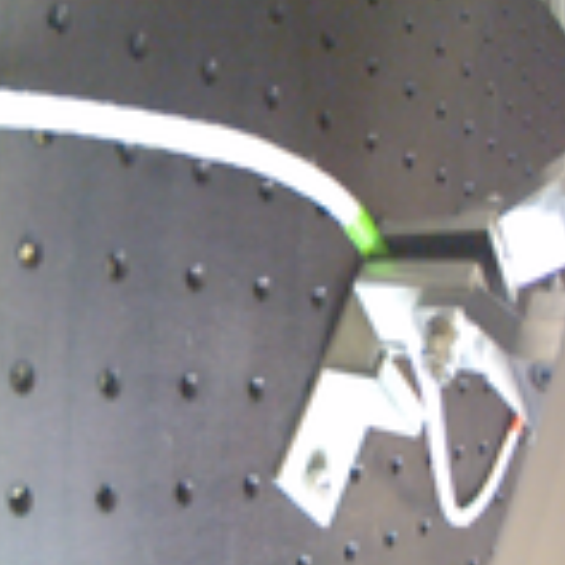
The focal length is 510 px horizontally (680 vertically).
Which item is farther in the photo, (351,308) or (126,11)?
(351,308)

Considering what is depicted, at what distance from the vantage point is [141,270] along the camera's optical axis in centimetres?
14.0

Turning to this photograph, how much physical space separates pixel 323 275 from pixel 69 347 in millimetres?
91

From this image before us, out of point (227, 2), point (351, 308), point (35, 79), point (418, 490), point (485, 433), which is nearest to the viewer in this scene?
point (35, 79)

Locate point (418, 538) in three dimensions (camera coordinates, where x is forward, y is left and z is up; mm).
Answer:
(217, -63, -88)

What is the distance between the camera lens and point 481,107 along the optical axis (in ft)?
0.838

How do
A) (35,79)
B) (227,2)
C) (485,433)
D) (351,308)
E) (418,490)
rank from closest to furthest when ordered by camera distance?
(35,79)
(227,2)
(351,308)
(418,490)
(485,433)

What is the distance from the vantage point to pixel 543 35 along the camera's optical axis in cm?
31.9

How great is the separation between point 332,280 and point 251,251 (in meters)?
0.036

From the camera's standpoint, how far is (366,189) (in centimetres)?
19.7

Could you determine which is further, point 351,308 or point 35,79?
point 351,308

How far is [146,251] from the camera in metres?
0.141

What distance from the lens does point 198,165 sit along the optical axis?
153 mm

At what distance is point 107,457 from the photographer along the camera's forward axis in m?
0.133

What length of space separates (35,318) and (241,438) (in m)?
0.070

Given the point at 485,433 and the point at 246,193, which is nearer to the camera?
the point at 246,193

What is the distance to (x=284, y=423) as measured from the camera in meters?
0.171

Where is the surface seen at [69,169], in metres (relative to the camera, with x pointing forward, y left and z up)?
(0.128, 0.057, 0.023)

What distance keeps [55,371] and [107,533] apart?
3.8 cm

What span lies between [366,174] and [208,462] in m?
0.103

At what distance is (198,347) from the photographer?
15.1 centimetres

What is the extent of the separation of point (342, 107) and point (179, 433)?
10.8cm

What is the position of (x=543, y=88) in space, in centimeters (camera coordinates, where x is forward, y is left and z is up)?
(31.2, -18.0, 10.0)
